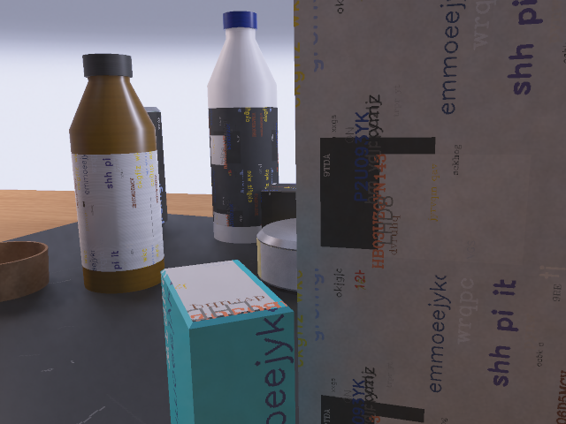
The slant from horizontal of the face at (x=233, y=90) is 90°.
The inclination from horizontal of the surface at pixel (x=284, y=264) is 90°.
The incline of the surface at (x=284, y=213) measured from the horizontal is 90°.
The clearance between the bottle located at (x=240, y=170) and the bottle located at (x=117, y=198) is 9.0 cm.
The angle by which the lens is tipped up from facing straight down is 79°.
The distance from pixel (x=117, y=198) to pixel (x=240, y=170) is 13.9 cm.
